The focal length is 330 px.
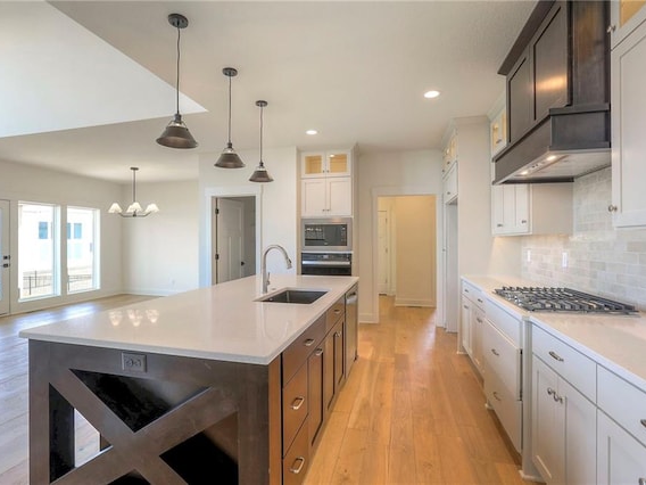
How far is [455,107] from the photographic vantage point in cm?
342

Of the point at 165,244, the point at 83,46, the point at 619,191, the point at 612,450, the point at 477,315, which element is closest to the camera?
the point at 612,450

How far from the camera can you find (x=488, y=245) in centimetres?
373

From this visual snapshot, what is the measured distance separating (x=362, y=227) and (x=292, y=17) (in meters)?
3.53

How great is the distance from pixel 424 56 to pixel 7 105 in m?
5.31

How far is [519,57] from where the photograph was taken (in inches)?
92.7

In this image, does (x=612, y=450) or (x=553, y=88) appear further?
(x=553, y=88)

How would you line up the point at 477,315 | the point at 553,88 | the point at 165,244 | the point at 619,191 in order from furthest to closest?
the point at 165,244
the point at 477,315
the point at 553,88
the point at 619,191

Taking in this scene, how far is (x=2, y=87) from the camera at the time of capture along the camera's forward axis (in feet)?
13.9

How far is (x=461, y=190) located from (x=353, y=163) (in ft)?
5.24

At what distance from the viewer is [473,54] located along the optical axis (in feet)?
8.01

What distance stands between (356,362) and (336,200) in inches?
88.8

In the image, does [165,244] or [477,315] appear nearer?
[477,315]

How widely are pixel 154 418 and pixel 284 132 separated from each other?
345 cm

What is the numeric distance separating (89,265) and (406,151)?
23.6 feet

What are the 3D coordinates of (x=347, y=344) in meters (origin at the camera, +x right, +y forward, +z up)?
(0.22, 2.94, -0.92)

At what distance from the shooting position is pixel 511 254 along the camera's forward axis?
11.8ft

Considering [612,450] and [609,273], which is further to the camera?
[609,273]

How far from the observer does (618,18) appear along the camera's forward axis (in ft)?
4.99

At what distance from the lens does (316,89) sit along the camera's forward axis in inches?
118

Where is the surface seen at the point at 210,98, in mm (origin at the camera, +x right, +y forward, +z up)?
(-1102, 3166, 1411)

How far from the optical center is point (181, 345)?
4.14 ft

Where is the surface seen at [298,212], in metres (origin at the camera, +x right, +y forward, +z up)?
(-0.37, 4.80, 0.44)
